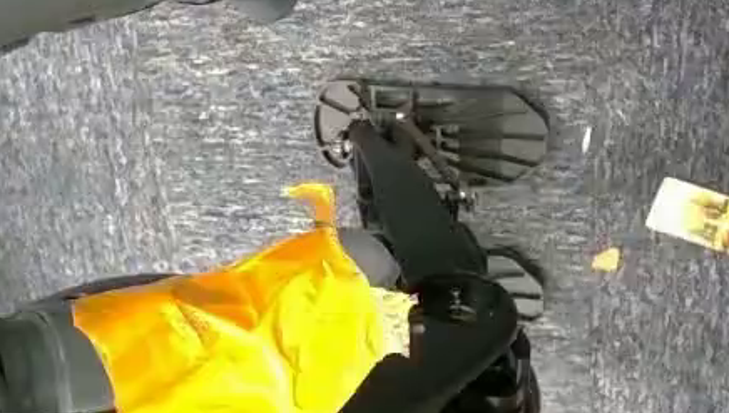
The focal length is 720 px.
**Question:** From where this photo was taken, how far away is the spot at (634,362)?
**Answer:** ~74.8 centimeters

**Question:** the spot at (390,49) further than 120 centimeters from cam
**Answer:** No

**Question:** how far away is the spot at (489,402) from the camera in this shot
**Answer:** ~32.7 centimeters

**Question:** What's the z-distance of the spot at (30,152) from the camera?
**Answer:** ~91.6 centimeters

